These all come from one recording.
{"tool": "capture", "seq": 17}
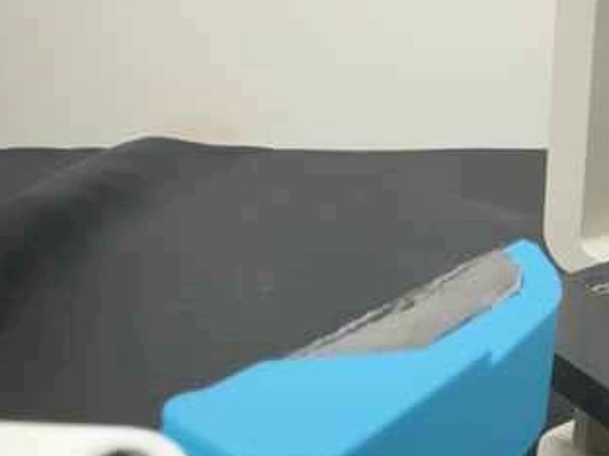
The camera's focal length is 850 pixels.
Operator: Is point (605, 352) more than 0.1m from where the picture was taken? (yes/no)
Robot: yes
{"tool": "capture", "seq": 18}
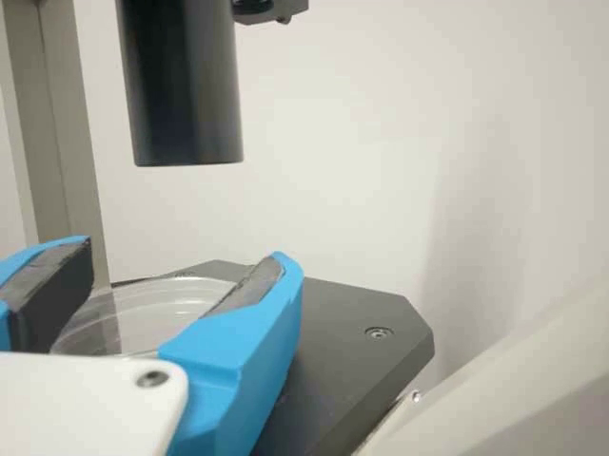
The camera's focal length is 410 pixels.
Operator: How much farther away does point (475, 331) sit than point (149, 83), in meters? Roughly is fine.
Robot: 0.18
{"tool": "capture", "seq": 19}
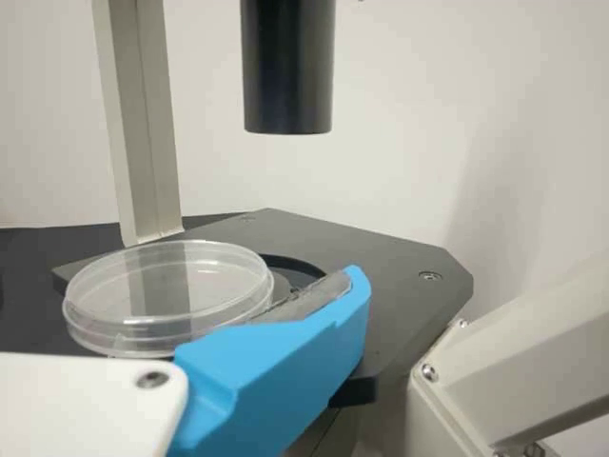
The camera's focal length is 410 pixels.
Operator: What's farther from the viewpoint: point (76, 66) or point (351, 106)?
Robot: point (76, 66)
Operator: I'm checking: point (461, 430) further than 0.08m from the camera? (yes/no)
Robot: yes
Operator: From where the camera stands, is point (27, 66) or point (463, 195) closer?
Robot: point (463, 195)
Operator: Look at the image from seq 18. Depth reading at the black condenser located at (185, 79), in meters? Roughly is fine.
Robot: 0.15
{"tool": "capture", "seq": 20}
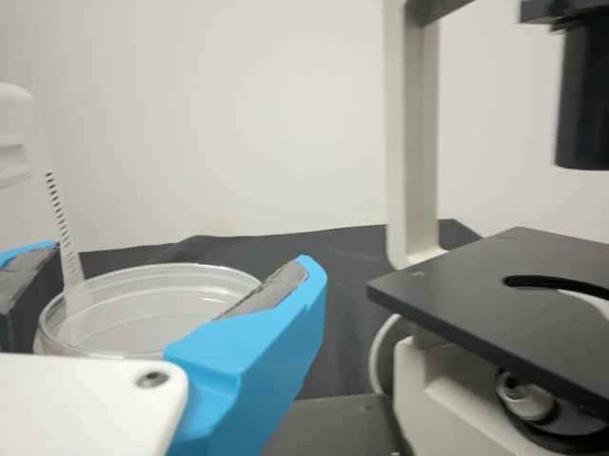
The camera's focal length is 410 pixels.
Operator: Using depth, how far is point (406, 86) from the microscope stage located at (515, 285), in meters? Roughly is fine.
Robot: 0.16
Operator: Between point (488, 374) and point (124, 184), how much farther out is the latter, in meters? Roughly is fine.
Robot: 0.58
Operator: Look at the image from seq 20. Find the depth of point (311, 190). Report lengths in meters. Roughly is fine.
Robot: 0.85
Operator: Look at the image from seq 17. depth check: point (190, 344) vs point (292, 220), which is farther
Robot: point (292, 220)
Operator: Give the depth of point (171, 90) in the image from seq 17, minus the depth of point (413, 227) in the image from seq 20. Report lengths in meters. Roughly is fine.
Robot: 0.53
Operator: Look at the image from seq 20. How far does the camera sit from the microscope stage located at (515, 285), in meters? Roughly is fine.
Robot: 0.27
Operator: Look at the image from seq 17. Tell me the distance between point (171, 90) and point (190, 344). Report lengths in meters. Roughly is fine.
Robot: 0.38
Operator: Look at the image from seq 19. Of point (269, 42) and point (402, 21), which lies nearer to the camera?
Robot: point (269, 42)
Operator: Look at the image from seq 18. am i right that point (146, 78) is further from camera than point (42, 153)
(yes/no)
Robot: no
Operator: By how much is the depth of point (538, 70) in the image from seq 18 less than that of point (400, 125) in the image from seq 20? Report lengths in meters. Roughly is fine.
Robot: 0.04
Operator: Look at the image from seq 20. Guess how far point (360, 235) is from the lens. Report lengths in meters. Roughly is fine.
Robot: 0.81
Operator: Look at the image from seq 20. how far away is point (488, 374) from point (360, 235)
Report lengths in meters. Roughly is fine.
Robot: 0.54
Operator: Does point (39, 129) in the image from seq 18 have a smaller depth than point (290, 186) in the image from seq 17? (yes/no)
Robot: yes
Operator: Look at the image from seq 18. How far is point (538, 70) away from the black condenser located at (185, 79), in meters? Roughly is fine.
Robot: 0.23
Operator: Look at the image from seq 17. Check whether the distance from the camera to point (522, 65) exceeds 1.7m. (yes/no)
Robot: no
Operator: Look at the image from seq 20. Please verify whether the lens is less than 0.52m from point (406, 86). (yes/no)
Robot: yes
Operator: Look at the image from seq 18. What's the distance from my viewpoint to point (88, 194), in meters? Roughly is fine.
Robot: 0.25
